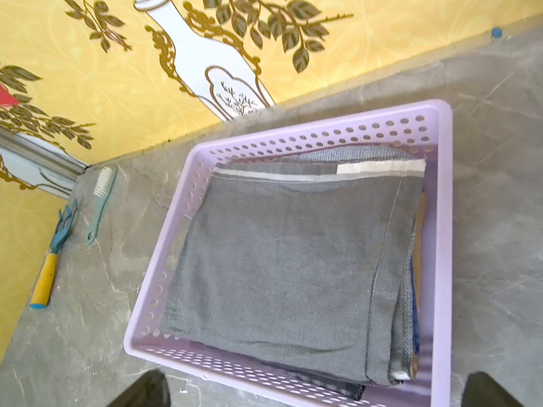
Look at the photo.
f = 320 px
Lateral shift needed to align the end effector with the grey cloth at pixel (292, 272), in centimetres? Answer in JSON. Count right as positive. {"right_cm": -1.7}
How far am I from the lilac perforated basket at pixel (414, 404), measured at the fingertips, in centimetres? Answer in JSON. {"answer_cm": 22.9}
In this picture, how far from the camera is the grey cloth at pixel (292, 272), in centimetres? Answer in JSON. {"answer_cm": 30.6}
